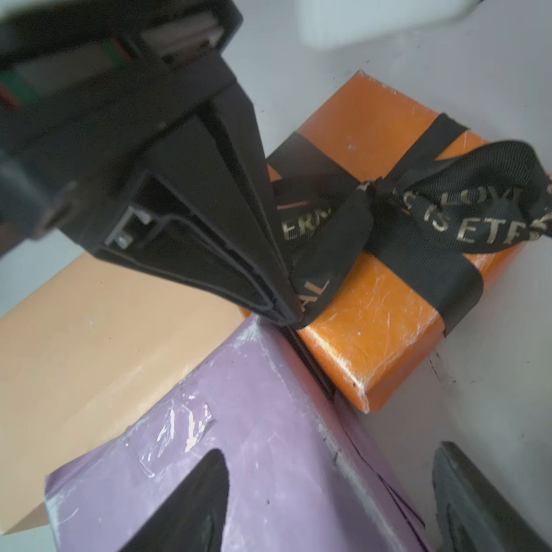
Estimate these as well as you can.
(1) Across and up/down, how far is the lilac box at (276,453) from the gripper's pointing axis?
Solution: 0.5 in left, 1.4 in down.
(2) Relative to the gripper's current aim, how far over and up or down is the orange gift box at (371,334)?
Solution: 1.2 in right, 0.2 in up.
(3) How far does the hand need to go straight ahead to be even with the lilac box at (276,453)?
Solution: 1.1 in.
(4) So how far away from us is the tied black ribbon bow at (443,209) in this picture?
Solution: 5.7 in.
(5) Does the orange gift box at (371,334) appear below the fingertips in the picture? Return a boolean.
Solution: False.
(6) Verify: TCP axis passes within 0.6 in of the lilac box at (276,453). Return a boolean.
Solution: False
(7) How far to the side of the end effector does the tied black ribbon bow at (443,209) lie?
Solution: 2.6 in right.
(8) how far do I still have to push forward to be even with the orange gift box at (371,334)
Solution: 2.2 in.
